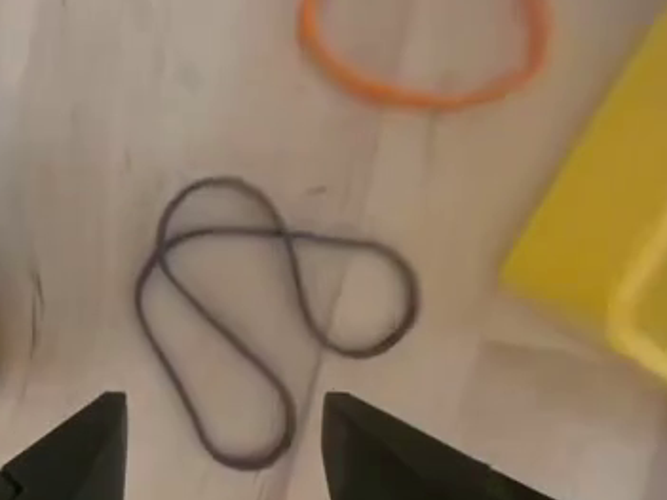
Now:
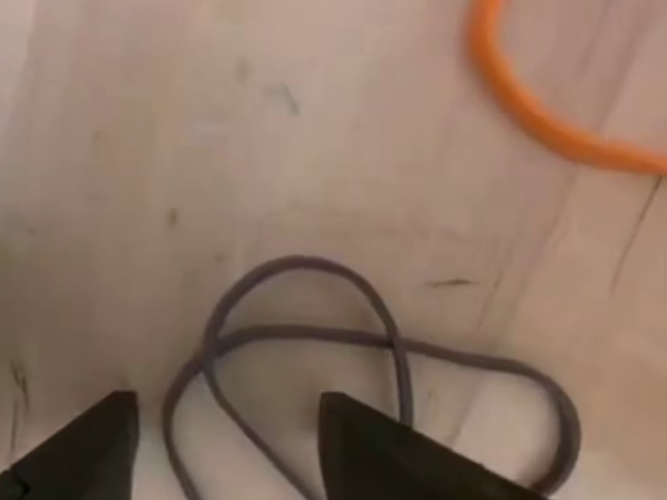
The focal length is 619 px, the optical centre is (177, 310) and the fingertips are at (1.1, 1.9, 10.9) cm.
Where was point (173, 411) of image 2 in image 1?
[142, 290]
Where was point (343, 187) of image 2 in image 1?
[235, 132]
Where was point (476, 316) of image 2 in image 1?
[337, 211]
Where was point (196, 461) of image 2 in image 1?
[161, 329]
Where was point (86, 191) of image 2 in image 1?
[69, 144]
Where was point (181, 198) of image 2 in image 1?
[132, 146]
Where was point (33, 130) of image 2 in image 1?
[31, 107]
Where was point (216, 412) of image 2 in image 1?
[170, 290]
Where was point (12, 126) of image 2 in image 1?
[18, 103]
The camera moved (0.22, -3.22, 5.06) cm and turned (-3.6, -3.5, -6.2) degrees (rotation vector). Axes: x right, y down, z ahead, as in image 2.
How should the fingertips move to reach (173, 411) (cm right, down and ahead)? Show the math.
In image 1: (142, 290)
Lens distortion: small
Corrected for the turn = (142, 290) rotated by (3.6, 3.5, 6.2) degrees = (184, 249)
Shift in y = 249 - 411 = -162 px
Pixels from centre = 249 - 310 = -61 px
Depth = (focal length · move down - pixels from centre · move ahead) / shift = (619 · (-3.22) - (-61) · 5.06) / (-162) = (-1993.18 - (-308.66)) / (-162) = -1684.52 / (-162) = 10.4 cm
Right of the camera = (x - centre x) · depth / focal length = (173 - 177) · 10.4 / 619 = -0.1 cm
Down from the camera = (y - centre y) · depth / focal length = (411 - 310) · 10.4 / 619 = 1.7 cm
From the fingertips = (right, down, depth) - fingertips = (-0.1, 1.7, 10.4) - (1.1, 1.9, 10.9) = (-1.2, -0.2, -0.5) cm
If I closed now, would that point be between the fingertips? yes
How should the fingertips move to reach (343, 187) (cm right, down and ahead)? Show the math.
In image 1: (235, 132)
Lens distortion: small
Corrected for the turn = (235, 132) rotated by (3.6, 3.5, 6.2) degrees = (297, 97)
Shift in y = 97 - 187 = -90 px
Pixels from centre = 97 - 310 = -213 px
Depth = (focal length · move down - pixels from centre · move ahead) / shift = (619 · (-3.22) - (-213) · 5.06) / (-90) = (-1993.18 - (-1077.78)) / (-90) = -915.4 / (-90) = 10.2 cm
Right of the camera = (x - centre x) · depth / focal length = (343 - 177) · 10.2 / 619 = 2.7 cm
Down from the camera = (y - centre y) · depth / focal length = (187 - 310) · 10.2 / 619 = -2.0 cm
From the fingertips = (right, down, depth) - fingertips = (2.7, -2.0, 10.2) - (1.1, 1.9, 10.9) = (1.6, -3.9, -0.7) cm
If I closed now, would that point be between the fingertips? no
